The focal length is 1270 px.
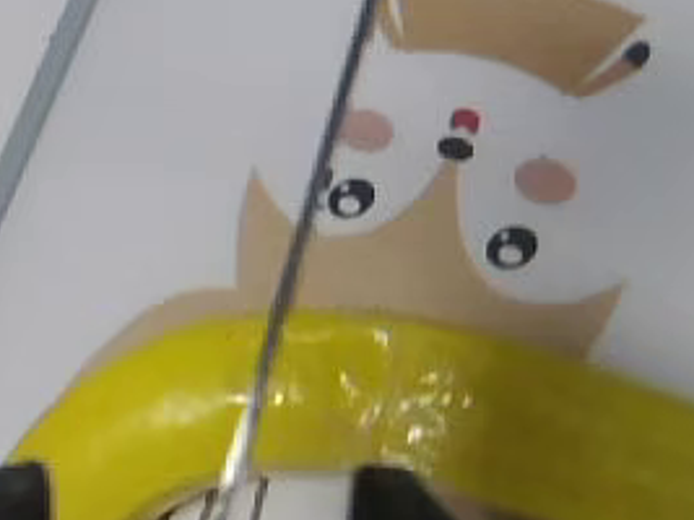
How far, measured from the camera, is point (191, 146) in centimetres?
29.3

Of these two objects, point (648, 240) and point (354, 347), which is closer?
point (354, 347)

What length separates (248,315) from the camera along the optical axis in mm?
268

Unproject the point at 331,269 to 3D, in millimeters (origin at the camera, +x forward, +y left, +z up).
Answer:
(282, 3, -2)

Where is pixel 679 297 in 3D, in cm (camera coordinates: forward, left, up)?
(27.2, -6.7, -0.7)

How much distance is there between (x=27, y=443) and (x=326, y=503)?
64 millimetres

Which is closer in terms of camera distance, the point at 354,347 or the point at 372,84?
the point at 354,347

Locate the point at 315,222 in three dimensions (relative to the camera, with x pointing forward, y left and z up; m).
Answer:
(0.285, 0.007, 0.008)

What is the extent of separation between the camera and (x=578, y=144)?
282 millimetres

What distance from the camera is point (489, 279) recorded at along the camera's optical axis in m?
0.277

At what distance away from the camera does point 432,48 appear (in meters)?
0.291

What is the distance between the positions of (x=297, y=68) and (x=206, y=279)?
0.174ft

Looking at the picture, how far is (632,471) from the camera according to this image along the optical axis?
239mm

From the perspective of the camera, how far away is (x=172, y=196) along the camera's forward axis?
0.954 feet

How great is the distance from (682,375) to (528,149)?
0.056 m

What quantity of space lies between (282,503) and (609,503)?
6.9 centimetres

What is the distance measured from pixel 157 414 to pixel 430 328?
57 mm

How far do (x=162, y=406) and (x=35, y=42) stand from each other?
10.9cm

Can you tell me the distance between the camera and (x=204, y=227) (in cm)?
28.8

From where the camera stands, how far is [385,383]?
24.6 centimetres

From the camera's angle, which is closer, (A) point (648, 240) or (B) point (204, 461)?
(B) point (204, 461)
